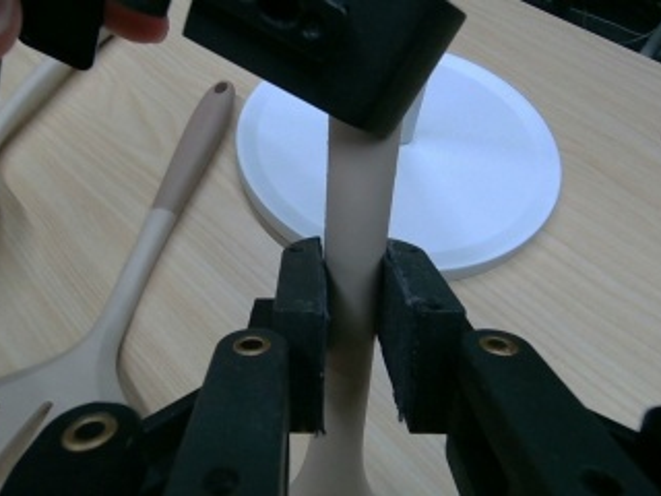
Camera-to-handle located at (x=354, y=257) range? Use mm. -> 82
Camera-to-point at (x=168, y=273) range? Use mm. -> 239
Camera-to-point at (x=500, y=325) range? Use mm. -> 238
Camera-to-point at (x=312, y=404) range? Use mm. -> 74
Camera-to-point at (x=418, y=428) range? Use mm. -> 79
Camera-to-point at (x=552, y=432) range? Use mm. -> 54
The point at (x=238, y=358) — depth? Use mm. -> 65
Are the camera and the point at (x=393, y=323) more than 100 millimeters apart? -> no
